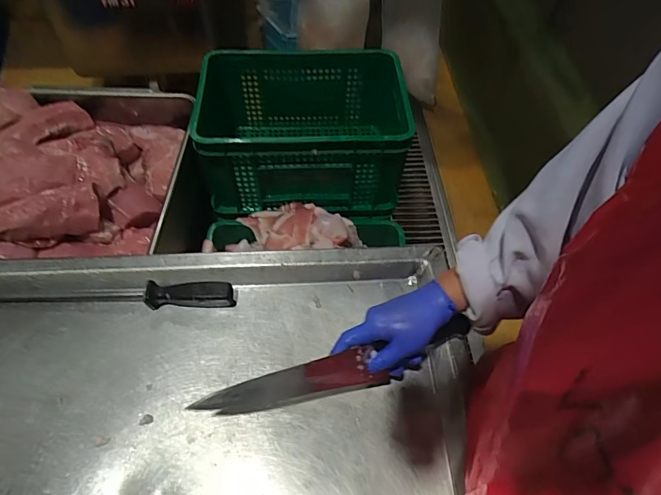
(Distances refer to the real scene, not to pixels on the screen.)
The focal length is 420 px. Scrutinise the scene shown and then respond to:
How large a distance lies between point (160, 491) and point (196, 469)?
45 millimetres

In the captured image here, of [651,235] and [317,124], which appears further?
[317,124]

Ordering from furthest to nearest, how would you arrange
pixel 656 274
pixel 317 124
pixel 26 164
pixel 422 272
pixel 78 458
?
pixel 317 124
pixel 26 164
pixel 422 272
pixel 78 458
pixel 656 274

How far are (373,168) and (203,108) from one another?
52.0 centimetres

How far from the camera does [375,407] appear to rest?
55.1 cm

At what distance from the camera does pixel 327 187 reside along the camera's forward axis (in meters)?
1.110

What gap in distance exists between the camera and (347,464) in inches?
20.37

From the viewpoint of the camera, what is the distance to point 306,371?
51.1 cm

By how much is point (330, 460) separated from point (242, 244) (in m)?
0.733

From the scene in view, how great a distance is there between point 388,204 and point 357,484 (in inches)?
31.53

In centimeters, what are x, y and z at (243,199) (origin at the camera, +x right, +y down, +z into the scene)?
(-22.9, -12.6, 111.8)

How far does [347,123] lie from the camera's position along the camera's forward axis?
1.373m

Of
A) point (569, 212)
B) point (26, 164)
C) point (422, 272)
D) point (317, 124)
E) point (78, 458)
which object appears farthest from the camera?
point (317, 124)

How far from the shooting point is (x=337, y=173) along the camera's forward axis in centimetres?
106.4

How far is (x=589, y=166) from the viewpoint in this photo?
388mm

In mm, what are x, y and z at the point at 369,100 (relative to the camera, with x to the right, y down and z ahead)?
(120, -450, 1314)

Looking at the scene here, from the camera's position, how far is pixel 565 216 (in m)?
0.413

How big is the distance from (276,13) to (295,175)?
1478mm

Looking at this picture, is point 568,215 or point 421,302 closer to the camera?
point 568,215

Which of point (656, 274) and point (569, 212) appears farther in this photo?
point (569, 212)

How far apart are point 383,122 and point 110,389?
1.125m

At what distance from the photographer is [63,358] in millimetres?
576

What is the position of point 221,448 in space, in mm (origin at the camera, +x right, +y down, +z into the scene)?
(-137, 252, 527)
